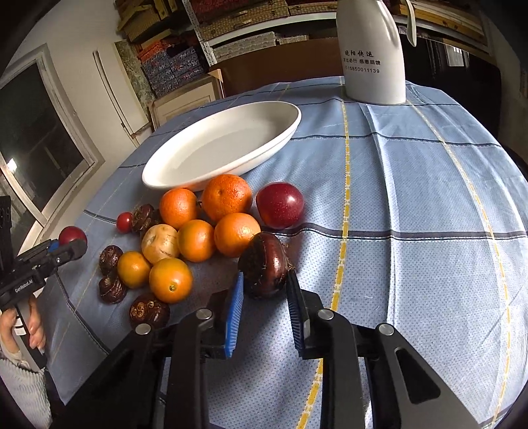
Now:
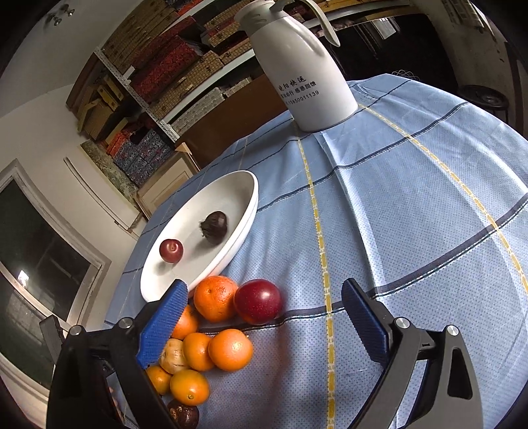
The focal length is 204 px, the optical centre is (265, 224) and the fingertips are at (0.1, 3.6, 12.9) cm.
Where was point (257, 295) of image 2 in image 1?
[283, 196]
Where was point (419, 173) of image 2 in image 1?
[443, 169]
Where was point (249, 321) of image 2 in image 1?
[265, 219]
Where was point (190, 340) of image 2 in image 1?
[190, 225]
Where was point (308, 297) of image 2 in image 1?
[327, 218]
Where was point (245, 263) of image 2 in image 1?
[267, 176]
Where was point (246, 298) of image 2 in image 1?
[271, 196]
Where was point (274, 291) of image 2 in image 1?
[299, 199]
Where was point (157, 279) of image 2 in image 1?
[163, 169]
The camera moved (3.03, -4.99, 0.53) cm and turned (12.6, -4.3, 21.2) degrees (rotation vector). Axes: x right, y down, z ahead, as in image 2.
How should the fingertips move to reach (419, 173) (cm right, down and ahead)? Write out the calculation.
Match in image 1: (443, 169)
Lens distortion: too large to triangulate
Estimated depth: about 15.8 cm
Right of the camera: about 15.6 cm
Down from the camera: about -5.2 cm
From the fingertips = (right, down, depth) - fingertips = (15.6, -5.2, 15.8) - (0.1, 3.6, 12.9) = (15.5, -8.8, 2.9) cm
Would the fingertips close on that exact spot? no
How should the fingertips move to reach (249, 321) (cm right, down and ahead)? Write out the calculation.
Match in image 1: (265, 219)
Lens distortion: too large to triangulate
Estimated depth: about 15.1 cm
Right of the camera: about -1.3 cm
Down from the camera: about 7.8 cm
From the fingertips = (right, down, depth) - fingertips = (-1.3, 7.8, 15.1) - (0.1, 3.6, 12.9) = (-1.4, 4.2, 2.2) cm
Would the fingertips close on that exact spot? no
